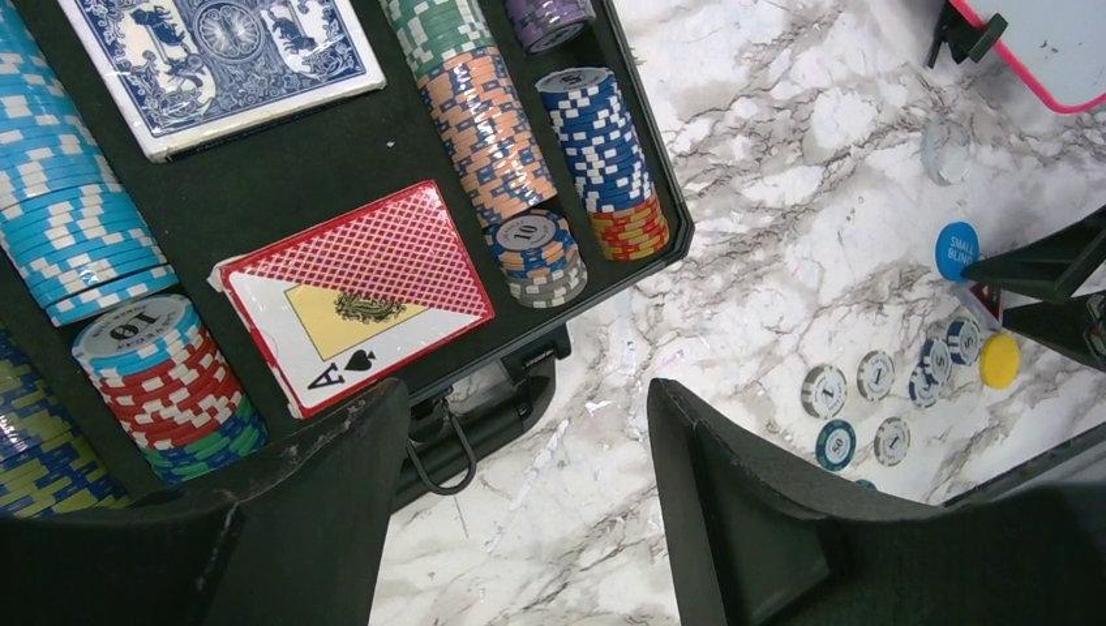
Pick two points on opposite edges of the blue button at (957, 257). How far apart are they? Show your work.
True size ≈ 4.9 cm
Edge pixels: (957, 222), (957, 281)
Size in pixels = 281 − 222 = 59 px
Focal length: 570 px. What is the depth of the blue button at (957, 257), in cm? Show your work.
Distance from the camera = focal length × true size / size in pixels = 570 × 4.9 / 59 = 47.3 cm
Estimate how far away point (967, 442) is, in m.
0.500
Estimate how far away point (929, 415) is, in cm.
47.5
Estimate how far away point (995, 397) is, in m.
0.514
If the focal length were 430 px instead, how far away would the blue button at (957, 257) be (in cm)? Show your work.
Distance from the camera = focal length × true size / size in pixels = 430 × 4.9 / 59 = 35.7 cm
